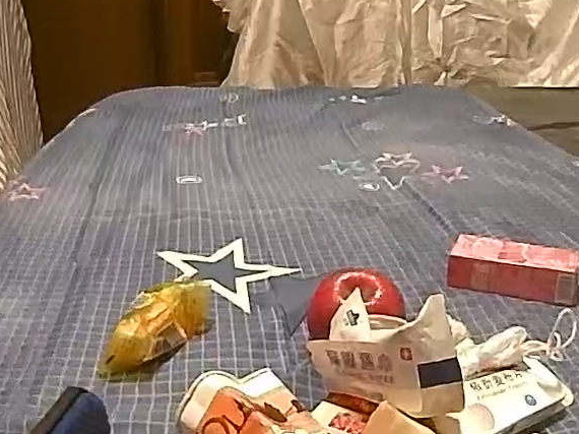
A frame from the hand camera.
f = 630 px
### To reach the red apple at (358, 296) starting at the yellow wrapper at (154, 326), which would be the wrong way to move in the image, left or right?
left

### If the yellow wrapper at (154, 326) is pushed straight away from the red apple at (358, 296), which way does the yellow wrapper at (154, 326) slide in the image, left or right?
left

